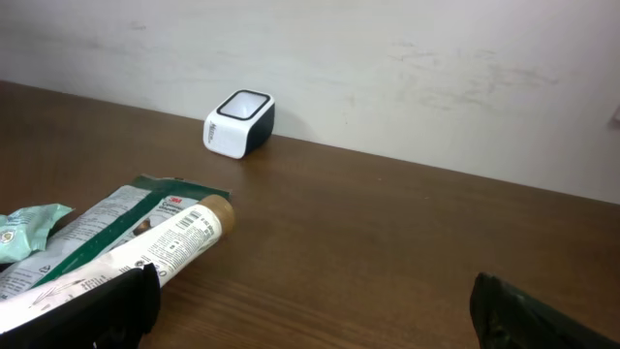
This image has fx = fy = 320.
Q: How far back from the lens is the spot at (526, 321), in centimetres?
A: 6.9 centimeters.
Q: How far back from the lens is the spot at (86, 112), in centimetres?
A: 66.6 centimeters.
Q: How far back from the lens is the spot at (342, 16), in centimetres?
A: 54.2 centimeters.
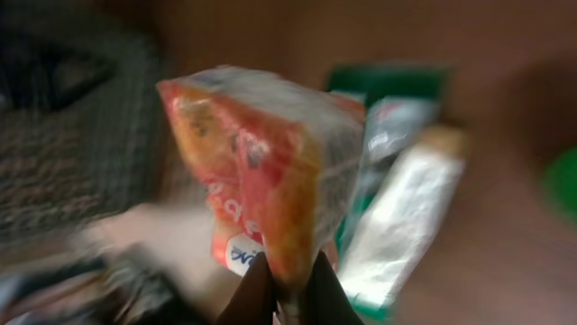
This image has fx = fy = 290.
Q: How far back from the lens is the spot at (414, 180), in centimetres?
A: 29.1 centimeters.
Q: How far back from the lens is the spot at (103, 181), in centimetres?
A: 51.0 centimeters.
Q: How far back from the lens is the spot at (330, 268), in centimetres?
A: 7.9 centimeters.
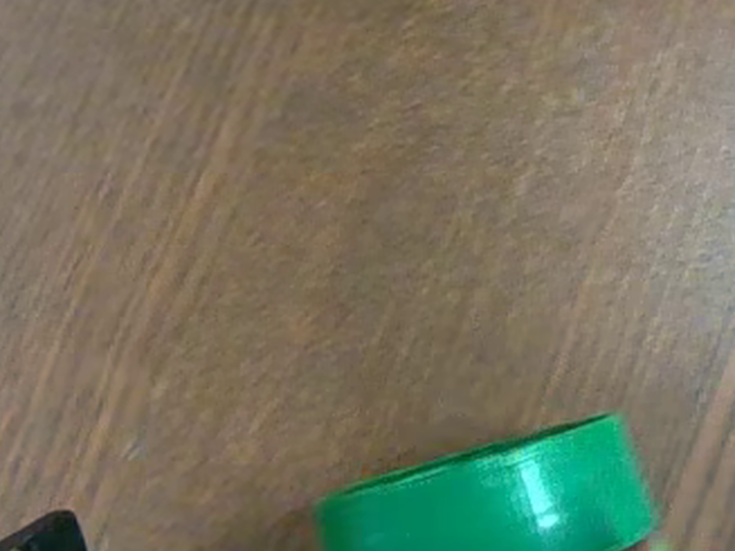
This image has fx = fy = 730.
Q: How far back from the lens is the spot at (468, 246), in centimetres?
A: 19.8 centimeters.
Q: How far back from the lens is the spot at (86, 37), in centimetres?
A: 23.6 centimeters.
Q: How far back from the lens is the spot at (91, 244), in centimetres?
A: 22.2 centimeters.
